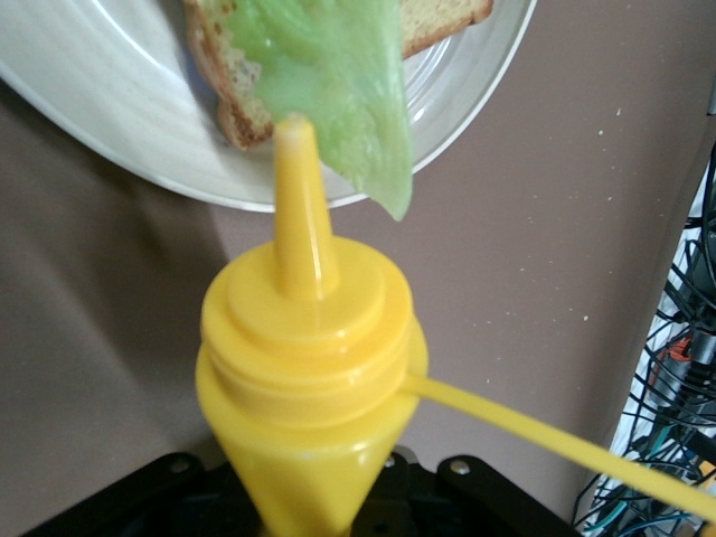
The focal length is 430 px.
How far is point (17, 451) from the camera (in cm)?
16.3
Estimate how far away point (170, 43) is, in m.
0.129
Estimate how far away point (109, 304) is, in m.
0.159
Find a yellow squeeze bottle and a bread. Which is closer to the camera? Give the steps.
Yellow squeeze bottle: at (311, 335), depth ≈ 8.0 cm
Bread: at (429, 21), depth ≈ 15.9 cm
Compare the depths: 8.0 < 15.9
Closer to the camera: yellow squeeze bottle
